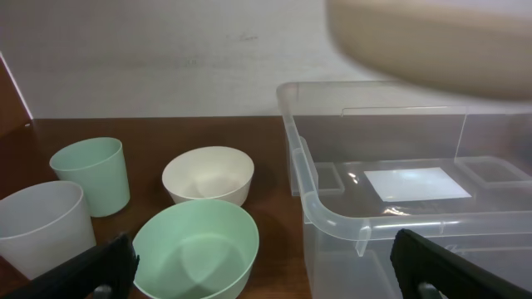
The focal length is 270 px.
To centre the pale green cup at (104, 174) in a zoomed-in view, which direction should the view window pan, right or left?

left

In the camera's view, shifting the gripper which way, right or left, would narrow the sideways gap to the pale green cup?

left

